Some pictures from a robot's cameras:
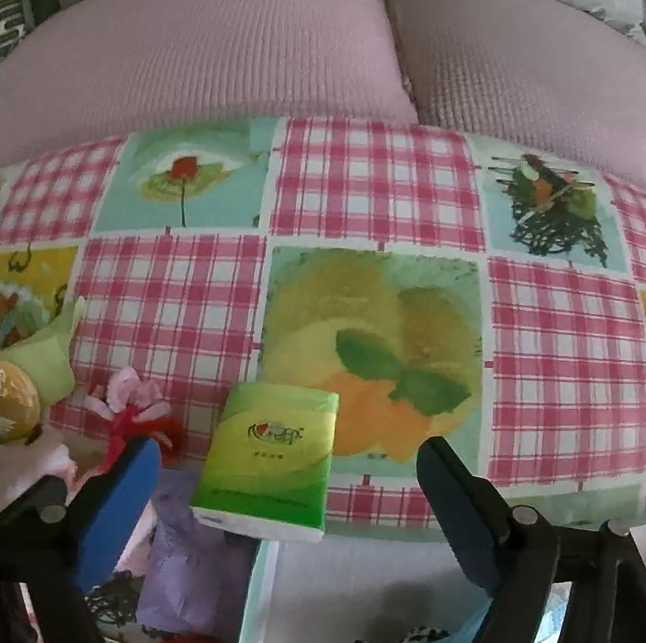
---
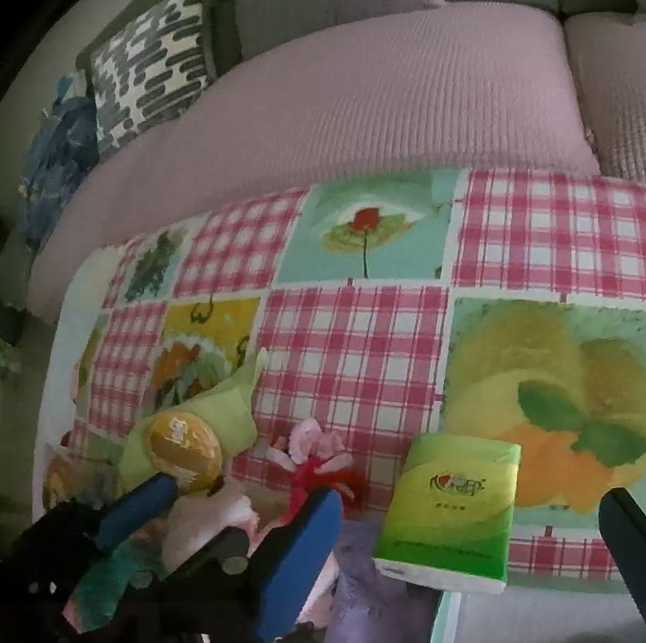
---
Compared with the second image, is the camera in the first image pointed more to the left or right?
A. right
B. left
A
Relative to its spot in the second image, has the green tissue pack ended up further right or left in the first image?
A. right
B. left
B
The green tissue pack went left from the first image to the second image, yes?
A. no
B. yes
A
